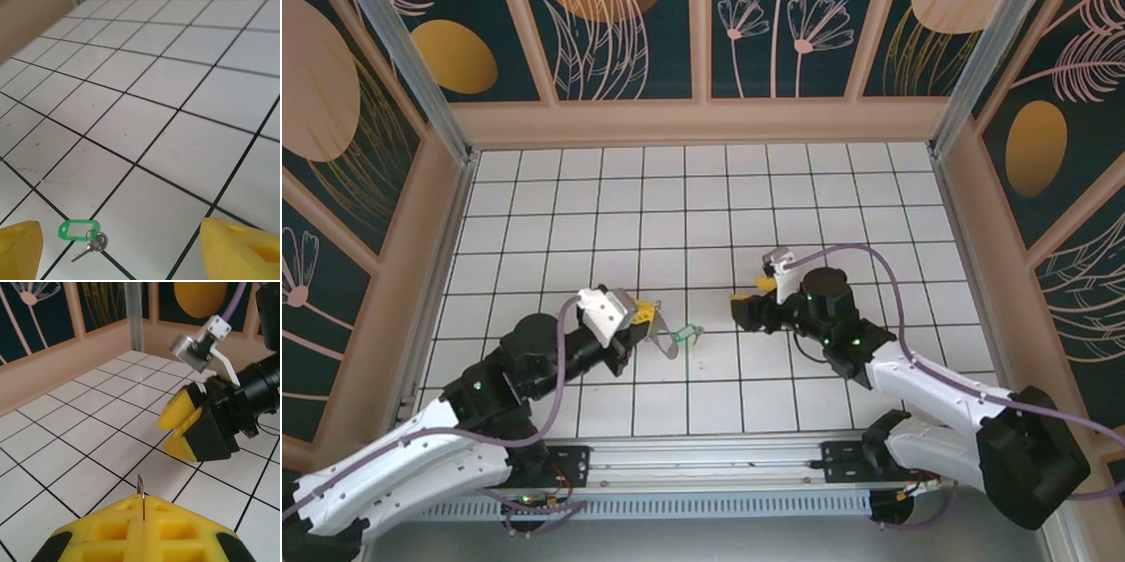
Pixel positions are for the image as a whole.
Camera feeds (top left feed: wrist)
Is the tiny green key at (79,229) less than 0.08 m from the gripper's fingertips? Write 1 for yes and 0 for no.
0
